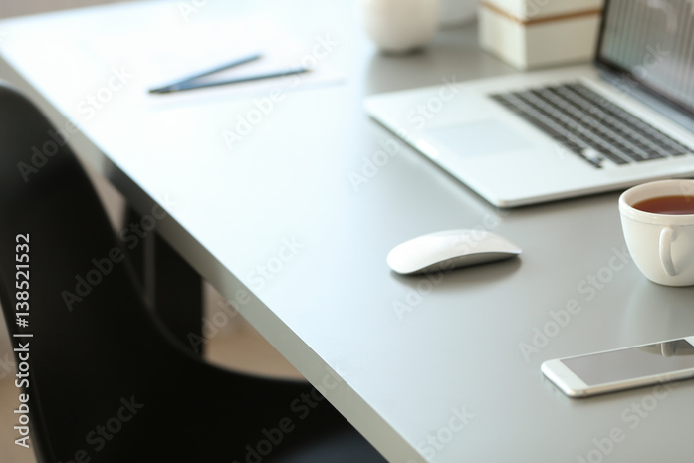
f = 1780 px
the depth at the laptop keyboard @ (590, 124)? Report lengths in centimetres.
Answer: Its depth is about 163.9 cm.
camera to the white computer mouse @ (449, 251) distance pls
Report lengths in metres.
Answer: That's 1.368 m.
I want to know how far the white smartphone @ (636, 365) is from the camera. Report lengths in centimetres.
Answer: Close to 123.8 cm.
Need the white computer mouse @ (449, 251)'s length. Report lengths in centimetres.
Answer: I'd say 10.3 cm.
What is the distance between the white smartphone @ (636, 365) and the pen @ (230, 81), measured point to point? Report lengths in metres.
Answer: roughly 0.690 m
